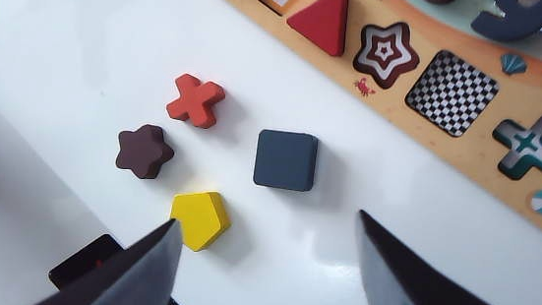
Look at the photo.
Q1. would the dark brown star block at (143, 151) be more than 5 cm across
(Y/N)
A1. N.

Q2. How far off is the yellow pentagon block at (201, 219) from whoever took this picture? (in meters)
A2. 0.267 m.

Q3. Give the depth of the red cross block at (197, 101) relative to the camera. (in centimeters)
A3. 27.3 cm.

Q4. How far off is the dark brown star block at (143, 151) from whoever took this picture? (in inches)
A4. 11.1 in.

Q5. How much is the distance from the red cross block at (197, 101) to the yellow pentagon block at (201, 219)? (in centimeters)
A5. 7.1 cm.

